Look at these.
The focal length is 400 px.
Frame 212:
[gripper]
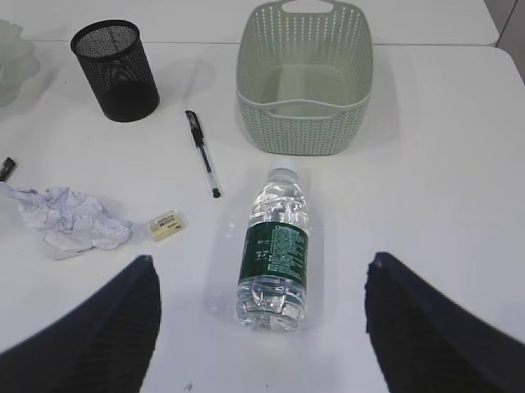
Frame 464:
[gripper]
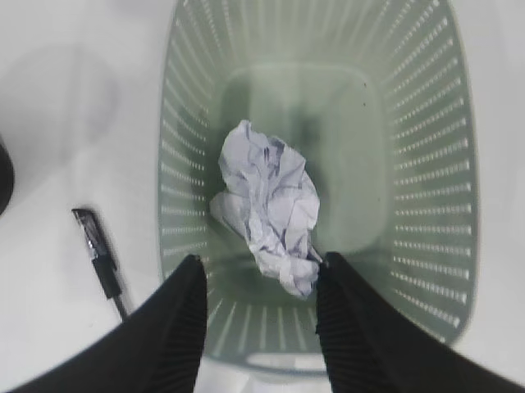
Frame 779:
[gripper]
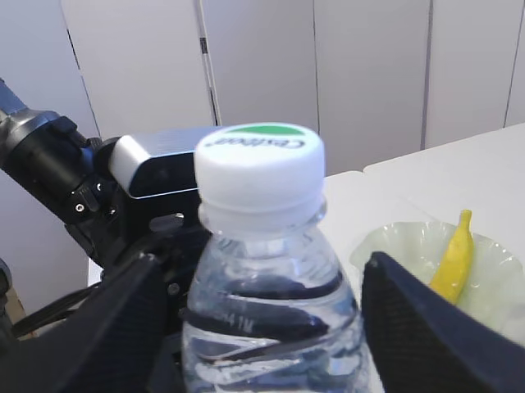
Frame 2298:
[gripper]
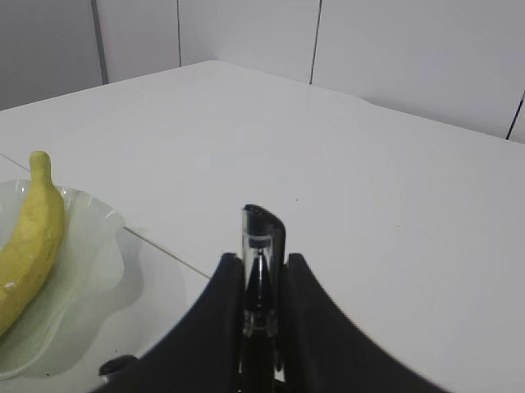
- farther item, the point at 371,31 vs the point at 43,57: point at 43,57
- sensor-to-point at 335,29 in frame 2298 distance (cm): 84
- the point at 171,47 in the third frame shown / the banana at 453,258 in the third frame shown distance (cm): 99
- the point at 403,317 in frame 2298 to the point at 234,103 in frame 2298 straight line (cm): 56
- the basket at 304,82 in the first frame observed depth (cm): 58
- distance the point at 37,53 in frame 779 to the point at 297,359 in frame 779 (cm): 138
